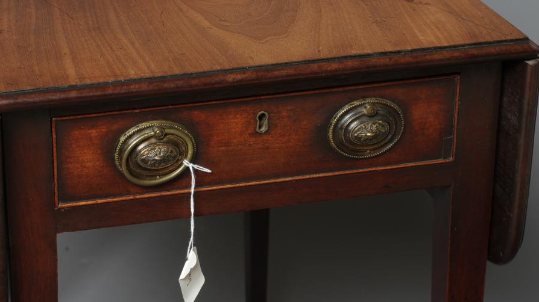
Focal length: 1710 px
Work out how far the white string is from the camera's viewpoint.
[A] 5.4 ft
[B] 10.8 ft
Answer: [A] 5.4 ft
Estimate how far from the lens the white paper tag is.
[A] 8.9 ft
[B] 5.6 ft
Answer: [B] 5.6 ft
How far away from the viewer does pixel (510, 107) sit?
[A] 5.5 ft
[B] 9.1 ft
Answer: [A] 5.5 ft
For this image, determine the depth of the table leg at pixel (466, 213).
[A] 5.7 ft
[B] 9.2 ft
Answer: [A] 5.7 ft
